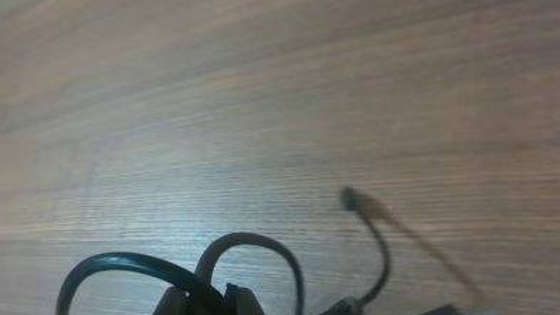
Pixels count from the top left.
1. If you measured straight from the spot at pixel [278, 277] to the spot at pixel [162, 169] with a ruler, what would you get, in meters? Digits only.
0.147
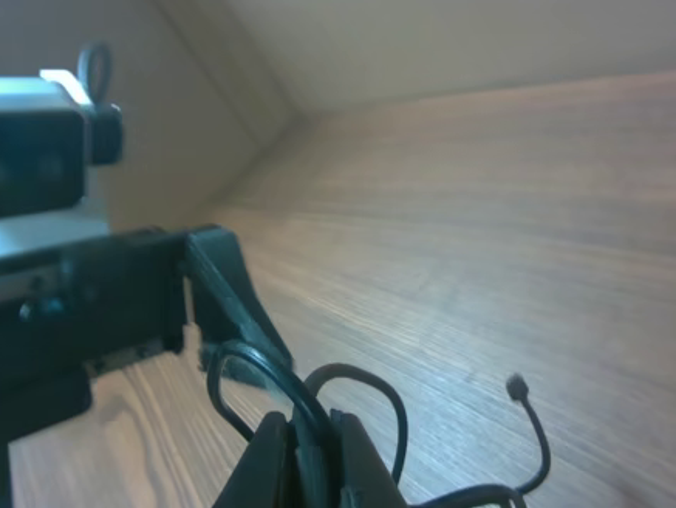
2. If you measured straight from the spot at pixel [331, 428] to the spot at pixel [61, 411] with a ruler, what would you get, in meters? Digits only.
0.159
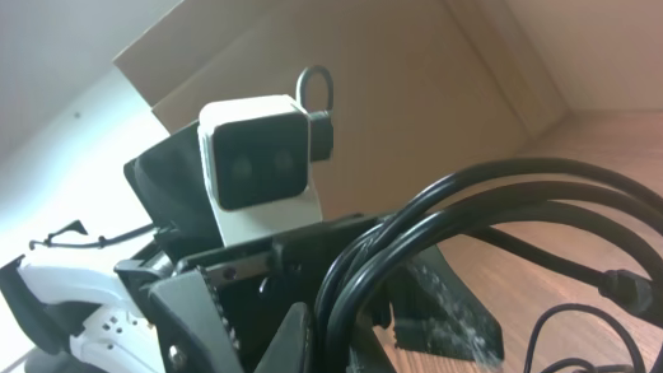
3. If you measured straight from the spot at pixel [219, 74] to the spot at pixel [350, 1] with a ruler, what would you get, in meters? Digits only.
0.342
